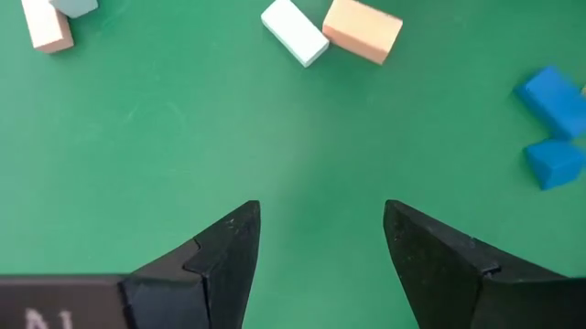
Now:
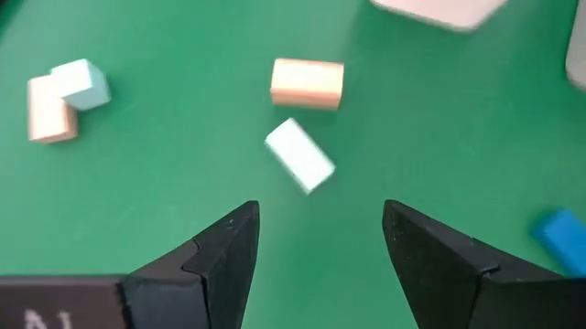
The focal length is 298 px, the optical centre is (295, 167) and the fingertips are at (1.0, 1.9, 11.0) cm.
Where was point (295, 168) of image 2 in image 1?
[290, 42]
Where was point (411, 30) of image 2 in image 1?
out of view
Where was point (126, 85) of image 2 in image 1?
out of view
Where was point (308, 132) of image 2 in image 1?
[298, 8]
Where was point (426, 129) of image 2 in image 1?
out of view
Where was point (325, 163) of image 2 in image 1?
[318, 35]
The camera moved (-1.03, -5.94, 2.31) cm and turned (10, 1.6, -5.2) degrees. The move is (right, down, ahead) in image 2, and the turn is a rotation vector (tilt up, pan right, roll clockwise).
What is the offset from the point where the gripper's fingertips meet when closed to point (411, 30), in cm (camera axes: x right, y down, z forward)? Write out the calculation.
In image 1: out of view, so can't triangulate
Estimated depth ≈ 29.9 cm
Right of the camera ≈ 11.8 cm
Down from the camera ≈ -13.9 cm
Offset = (right, down, depth) - fingertips = (11.8, -13.9, 29.9) - (1.0, 1.9, 11.0) = (10.8, -15.8, 18.9) cm
Is that point where the fingertips would close? no
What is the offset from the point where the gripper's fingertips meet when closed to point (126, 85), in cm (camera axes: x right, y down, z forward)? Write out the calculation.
In image 1: out of view, so can't triangulate
Estimated depth ≈ 28.7 cm
Right of the camera ≈ -16.5 cm
Down from the camera ≈ -8.0 cm
Offset = (right, down, depth) - fingertips = (-16.5, -8.0, 28.7) - (1.0, 1.9, 11.0) = (-17.5, -9.9, 17.7) cm
Is that point where the fingertips would close? no
